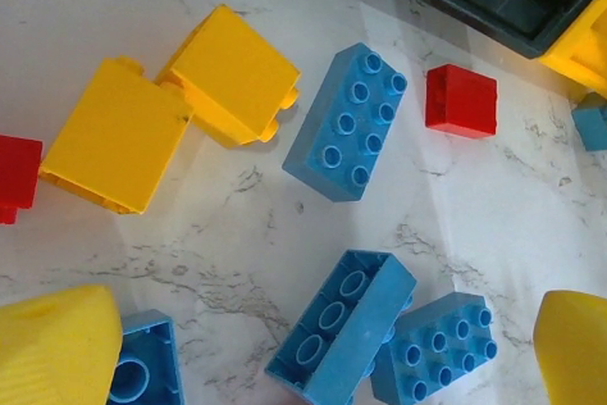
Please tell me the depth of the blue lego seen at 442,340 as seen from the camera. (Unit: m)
0.226 m
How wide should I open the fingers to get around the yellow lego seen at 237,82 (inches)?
1.7 in
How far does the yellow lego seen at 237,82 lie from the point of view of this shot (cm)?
17.4 cm
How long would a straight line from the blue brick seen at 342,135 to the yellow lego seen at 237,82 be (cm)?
5.3 cm
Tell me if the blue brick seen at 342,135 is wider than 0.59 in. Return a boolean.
True
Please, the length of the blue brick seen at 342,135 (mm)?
64 mm
